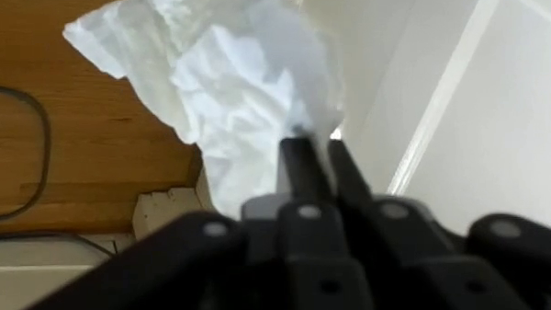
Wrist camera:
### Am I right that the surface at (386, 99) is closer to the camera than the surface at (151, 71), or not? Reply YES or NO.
NO

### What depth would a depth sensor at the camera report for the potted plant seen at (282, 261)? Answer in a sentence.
I can't see the potted plant here.

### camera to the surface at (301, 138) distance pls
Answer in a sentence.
I'd estimate 0.164 meters.

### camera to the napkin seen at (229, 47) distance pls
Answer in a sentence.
It's roughly 0.173 meters from the lens.

